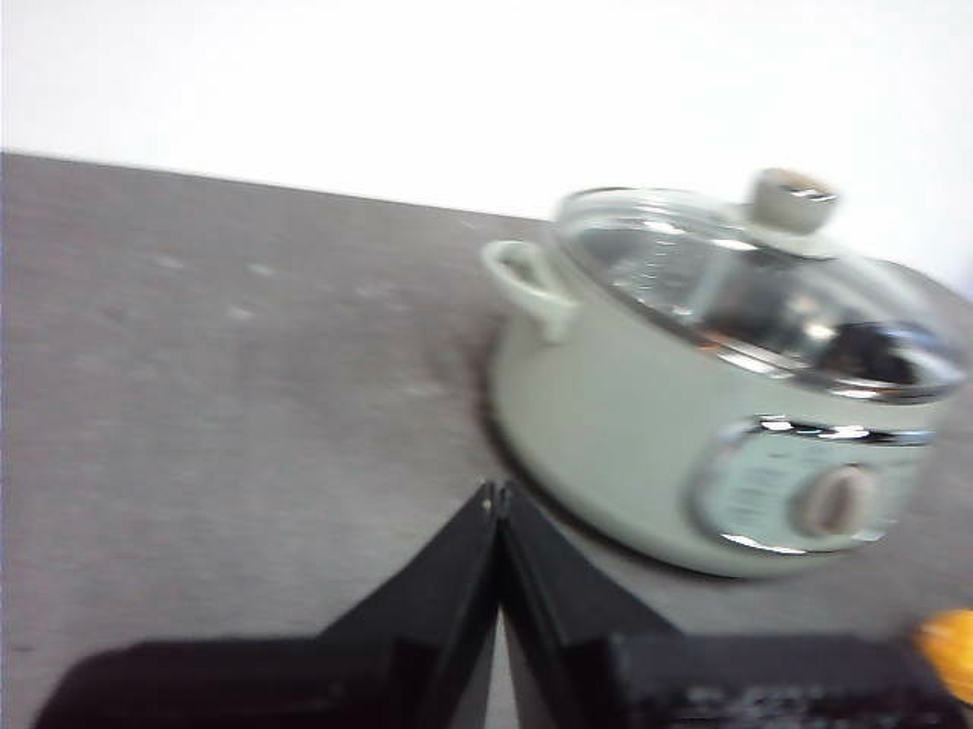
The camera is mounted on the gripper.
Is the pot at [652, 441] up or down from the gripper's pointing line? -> down
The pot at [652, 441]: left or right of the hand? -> right
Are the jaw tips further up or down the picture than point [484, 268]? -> down
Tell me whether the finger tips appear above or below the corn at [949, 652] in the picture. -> above
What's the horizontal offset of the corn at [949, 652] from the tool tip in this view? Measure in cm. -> right: 22.8 centimeters
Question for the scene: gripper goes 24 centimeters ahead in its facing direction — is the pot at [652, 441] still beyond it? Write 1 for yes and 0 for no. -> 0
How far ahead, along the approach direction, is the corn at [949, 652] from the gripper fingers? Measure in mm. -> about 161 millimeters
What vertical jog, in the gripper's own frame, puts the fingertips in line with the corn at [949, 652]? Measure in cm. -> down: 18.7 centimeters
